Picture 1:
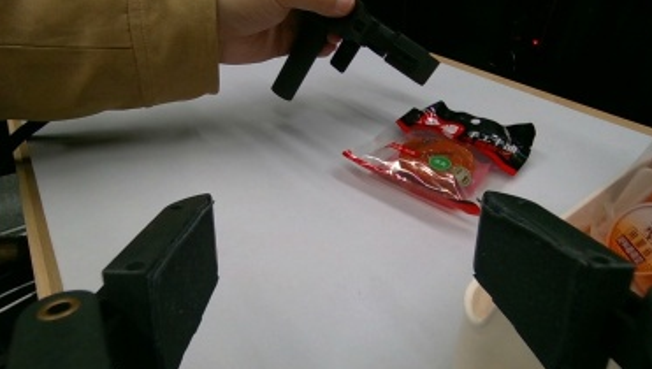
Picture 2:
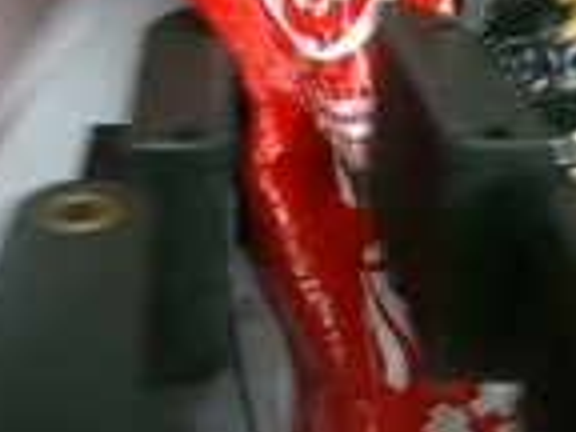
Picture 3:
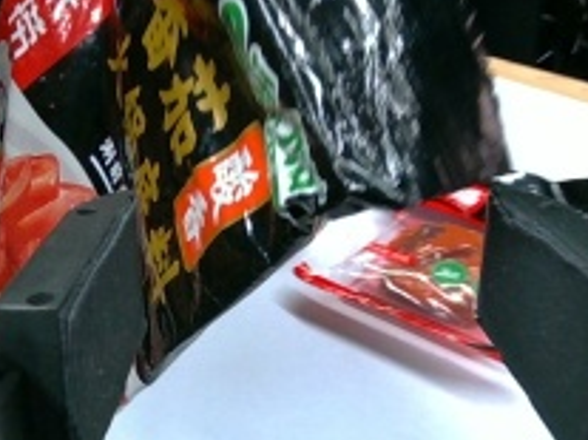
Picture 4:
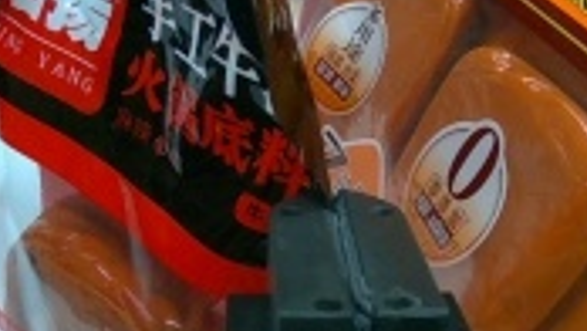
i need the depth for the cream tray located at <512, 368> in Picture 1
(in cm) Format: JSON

{"result_cm": 13.6}

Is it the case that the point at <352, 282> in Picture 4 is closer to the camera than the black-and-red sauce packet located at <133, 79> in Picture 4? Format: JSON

{"result": true}

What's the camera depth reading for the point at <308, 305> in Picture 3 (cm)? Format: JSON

{"result_cm": 32.4}

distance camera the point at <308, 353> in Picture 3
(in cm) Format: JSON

{"result_cm": 29.8}

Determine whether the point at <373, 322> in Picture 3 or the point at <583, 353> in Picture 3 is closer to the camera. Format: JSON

{"result": "point at <583, 353> in Picture 3"}

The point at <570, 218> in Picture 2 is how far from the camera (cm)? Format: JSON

{"result_cm": 7.5}

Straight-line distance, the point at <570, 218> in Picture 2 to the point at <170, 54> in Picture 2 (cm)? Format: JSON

{"result_cm": 4.5}

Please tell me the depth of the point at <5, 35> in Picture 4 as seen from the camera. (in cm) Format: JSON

{"result_cm": 15.2}

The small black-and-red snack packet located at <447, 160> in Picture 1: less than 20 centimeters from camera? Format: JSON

{"result": false}

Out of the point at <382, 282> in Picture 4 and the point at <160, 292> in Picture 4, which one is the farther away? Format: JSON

{"result": "point at <160, 292> in Picture 4"}

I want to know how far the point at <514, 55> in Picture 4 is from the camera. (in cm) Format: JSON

{"result_cm": 17.2}

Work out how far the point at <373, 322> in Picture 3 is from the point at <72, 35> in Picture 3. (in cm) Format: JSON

{"result_cm": 20.1}

